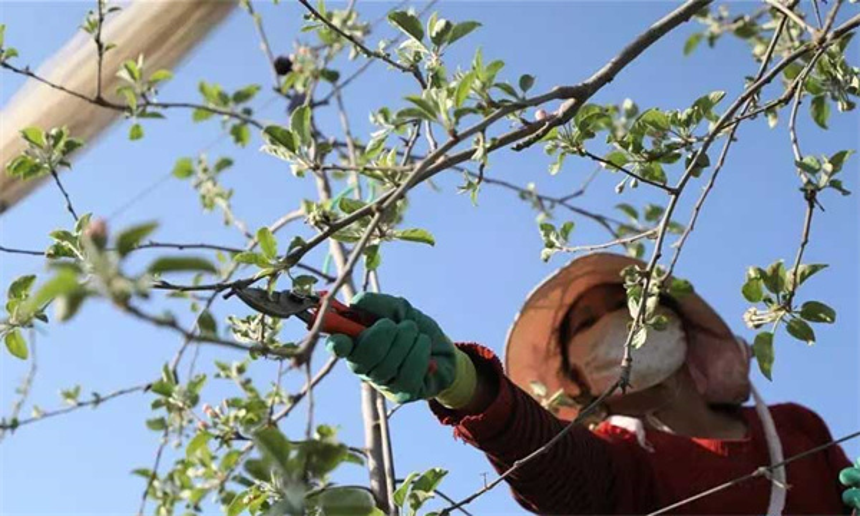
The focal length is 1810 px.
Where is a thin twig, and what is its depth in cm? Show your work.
Position in the image: (724, 148)
Endpoints: (667, 274), (790, 5)
Size in pixels = √((790 − 667)² + (274 − 5)²) = 296 px
Real size ≈ 33.9 cm
Depth = focal length × real size ÷ size in pixels = 1810 × 33.9 ÷ 296 = 207.3 cm
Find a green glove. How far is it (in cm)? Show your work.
Position in the image: (406, 354)
Endpoints: (328, 336), (472, 392)
Size in pixels = √((472 − 328)² + (392 − 336)²) = 155 px
Real size ≈ 16.7 cm
Depth = focal length × real size ÷ size in pixels = 1810 × 16.7 ÷ 155 = 195.0 cm
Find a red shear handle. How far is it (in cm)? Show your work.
Position in the image: (351, 323)
Endpoints: (317, 308), (436, 366)
Size in pixels = √((436 − 317)² + (366 − 308)²) = 132 px
Real size ≈ 14.1 cm
Depth = focal length × real size ÷ size in pixels = 1810 × 14.1 ÷ 132 = 193.3 cm
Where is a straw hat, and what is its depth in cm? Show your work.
Position in the image: (605, 270)
Endpoints: (513, 321), (748, 359)
Size in pixels = √((748 − 513)² + (359 − 321)²) = 238 px
Real size ≈ 35.4 cm
Depth = focal length × real size ÷ size in pixels = 1810 × 35.4 ÷ 238 = 269.2 cm
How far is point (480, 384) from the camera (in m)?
2.21
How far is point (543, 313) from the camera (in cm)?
270.2
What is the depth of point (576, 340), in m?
2.69
